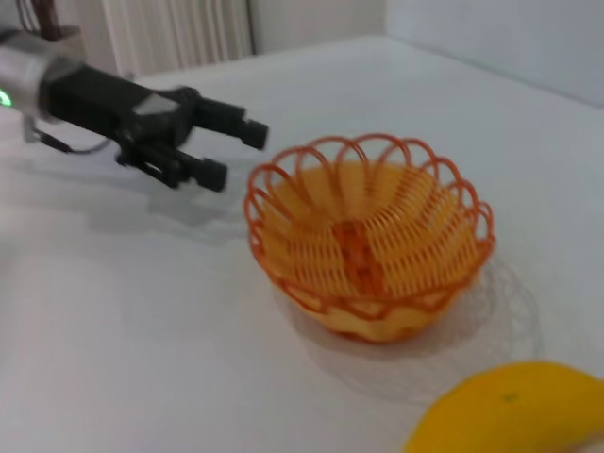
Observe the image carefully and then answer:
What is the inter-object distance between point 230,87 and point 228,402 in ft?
1.509

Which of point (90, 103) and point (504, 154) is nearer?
point (90, 103)

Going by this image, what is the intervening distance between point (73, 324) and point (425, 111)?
35.5 centimetres

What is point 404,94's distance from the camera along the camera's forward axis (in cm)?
56.5

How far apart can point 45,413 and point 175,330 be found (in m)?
0.066

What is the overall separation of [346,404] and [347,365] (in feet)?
0.071

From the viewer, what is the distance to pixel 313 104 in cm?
56.4

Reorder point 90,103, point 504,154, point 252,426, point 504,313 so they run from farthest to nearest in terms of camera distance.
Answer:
point 504,154 → point 90,103 → point 504,313 → point 252,426

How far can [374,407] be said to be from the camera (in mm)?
231

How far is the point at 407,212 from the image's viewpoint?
33.2 cm

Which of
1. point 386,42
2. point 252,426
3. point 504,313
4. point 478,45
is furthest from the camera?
point 386,42

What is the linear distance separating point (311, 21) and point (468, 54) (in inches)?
26.99

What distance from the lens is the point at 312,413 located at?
231mm

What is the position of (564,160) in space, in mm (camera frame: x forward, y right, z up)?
(411, 183, 48)

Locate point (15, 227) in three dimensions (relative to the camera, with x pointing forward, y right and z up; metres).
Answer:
(0.391, -0.198, 0.000)

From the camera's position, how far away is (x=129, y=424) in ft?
0.770

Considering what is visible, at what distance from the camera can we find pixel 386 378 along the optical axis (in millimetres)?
243

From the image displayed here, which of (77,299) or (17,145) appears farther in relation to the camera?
(17,145)

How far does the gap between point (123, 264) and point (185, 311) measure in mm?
68

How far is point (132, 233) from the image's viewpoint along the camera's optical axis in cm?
37.0

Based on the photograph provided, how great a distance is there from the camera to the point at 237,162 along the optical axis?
1.492 feet

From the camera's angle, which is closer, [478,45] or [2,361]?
[2,361]

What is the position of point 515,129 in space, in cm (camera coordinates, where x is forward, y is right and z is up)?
(46.7, 16.8, 8.0)
